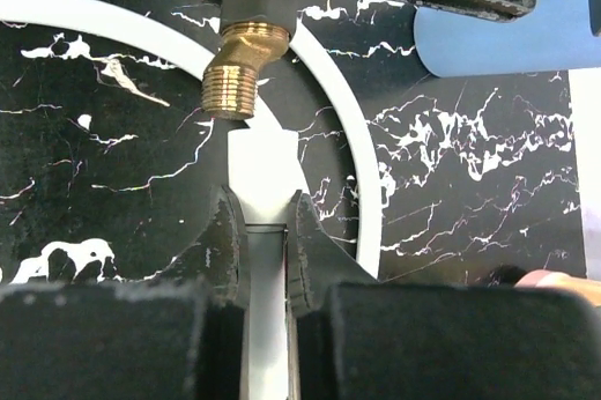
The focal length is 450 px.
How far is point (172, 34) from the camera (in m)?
0.20
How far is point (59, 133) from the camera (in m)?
0.19
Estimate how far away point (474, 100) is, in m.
0.38
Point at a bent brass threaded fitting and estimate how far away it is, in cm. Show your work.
Pixel: (251, 44)
Edges: (216, 117), (263, 23)
Size in the image = √((263 - 216)² + (117 - 23)²) = 105 px
True size ≈ 3.7 cm
Distance from the camera = focal length · true size / size in the image = 450 · 3.7 / 105 = 15.9 cm
